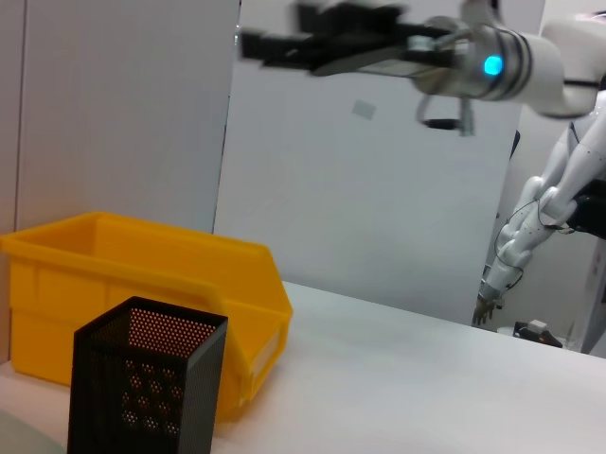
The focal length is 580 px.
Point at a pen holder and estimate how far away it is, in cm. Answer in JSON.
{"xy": [147, 388], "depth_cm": 33.3}
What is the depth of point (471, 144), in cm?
77.2
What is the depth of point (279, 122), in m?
0.818
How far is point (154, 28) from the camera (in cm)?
61.5
